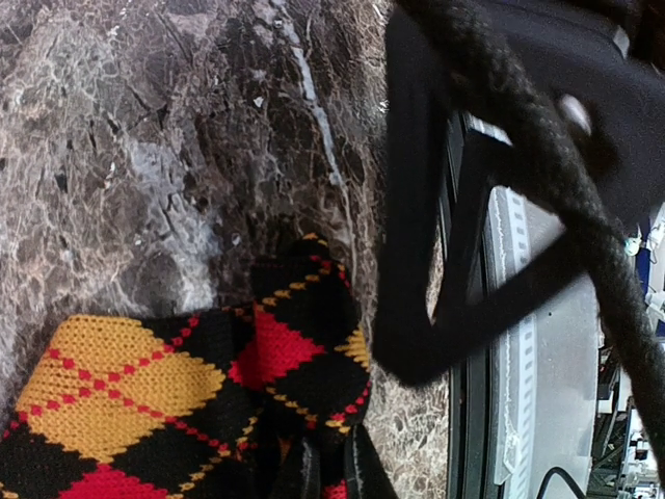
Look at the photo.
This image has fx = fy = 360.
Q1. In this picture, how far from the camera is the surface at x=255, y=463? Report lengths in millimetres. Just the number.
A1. 81

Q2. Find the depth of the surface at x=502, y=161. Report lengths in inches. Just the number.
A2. 3.3

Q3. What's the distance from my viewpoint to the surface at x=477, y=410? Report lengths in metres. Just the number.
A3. 0.172

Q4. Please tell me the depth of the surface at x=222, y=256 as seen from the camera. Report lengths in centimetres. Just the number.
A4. 9.6

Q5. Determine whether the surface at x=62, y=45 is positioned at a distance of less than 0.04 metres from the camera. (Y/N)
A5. N

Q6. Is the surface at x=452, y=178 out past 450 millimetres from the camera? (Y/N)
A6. N

